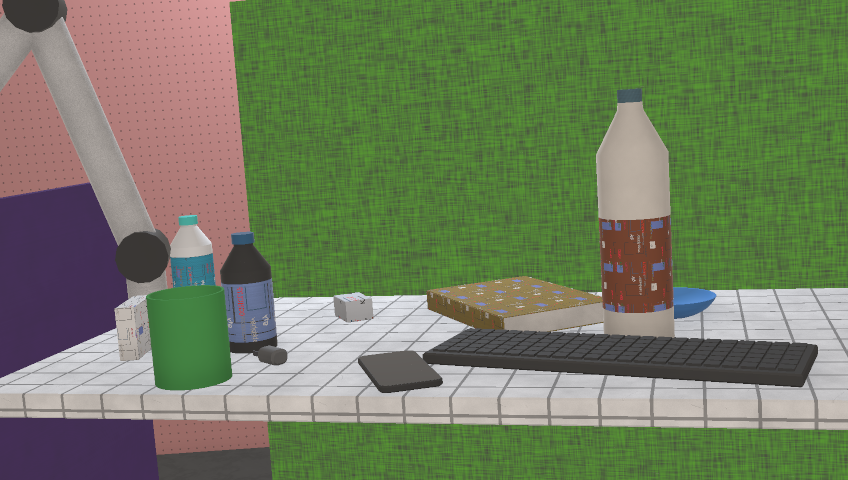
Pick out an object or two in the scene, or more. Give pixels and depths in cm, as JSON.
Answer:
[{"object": "mug", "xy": [189, 337], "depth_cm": 120.3}, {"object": "charger", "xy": [271, 355], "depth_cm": 128.9}]

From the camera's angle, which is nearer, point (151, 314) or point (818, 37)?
point (151, 314)

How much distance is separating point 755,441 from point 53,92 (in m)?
1.35

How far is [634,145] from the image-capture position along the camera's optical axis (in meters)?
1.25

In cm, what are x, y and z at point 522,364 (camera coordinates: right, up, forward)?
(11.3, -14.3, 119.7)

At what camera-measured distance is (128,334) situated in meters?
1.37

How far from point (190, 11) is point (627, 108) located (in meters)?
2.75

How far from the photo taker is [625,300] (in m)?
1.27

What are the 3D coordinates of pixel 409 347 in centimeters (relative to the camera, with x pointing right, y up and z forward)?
(-1.9, -13.9, 134.4)

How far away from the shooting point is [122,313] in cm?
136.7

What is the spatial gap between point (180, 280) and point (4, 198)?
301mm

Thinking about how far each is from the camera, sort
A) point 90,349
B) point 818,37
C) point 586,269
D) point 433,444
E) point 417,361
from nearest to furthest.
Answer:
point 417,361 < point 90,349 < point 818,37 < point 586,269 < point 433,444

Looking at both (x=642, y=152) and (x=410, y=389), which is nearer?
(x=410, y=389)

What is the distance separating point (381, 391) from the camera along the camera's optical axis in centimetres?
114.3

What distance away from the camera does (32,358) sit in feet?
5.04

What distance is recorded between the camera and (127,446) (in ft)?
5.85

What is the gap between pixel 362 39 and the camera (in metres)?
1.99

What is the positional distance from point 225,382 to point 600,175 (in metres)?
0.52
